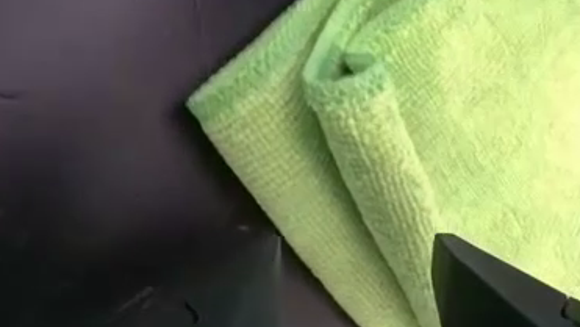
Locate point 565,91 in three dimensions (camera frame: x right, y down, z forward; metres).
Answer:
(0.100, -0.026, 0.179)

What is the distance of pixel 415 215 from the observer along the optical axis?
0.124m

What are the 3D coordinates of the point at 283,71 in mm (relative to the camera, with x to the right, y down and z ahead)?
(-1, -22, 119)

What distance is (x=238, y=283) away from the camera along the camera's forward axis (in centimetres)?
8.0

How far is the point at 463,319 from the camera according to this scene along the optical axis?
8.7cm

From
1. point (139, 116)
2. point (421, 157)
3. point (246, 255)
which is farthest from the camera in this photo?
point (421, 157)

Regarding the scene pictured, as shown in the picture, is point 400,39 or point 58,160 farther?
point 400,39

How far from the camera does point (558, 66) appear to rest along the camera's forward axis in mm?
177

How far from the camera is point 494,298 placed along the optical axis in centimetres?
7.5

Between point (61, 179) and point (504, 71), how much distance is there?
13.4 centimetres

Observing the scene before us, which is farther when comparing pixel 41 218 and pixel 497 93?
pixel 497 93

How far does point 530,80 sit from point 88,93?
0.457 ft

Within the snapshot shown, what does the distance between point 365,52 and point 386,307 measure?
0.069 meters

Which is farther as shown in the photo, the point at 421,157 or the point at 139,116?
the point at 421,157

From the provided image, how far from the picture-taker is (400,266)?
131 mm

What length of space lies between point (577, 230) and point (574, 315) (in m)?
0.132

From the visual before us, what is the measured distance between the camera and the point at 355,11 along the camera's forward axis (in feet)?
0.442

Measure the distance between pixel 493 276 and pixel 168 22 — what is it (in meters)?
0.090

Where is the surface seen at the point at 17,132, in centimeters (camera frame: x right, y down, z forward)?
(-5.6, -0.6, 10.6)

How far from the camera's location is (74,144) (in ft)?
0.364

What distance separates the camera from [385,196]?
0.395 ft

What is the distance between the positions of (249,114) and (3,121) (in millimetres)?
50

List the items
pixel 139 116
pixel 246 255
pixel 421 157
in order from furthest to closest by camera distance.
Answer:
pixel 421 157, pixel 139 116, pixel 246 255
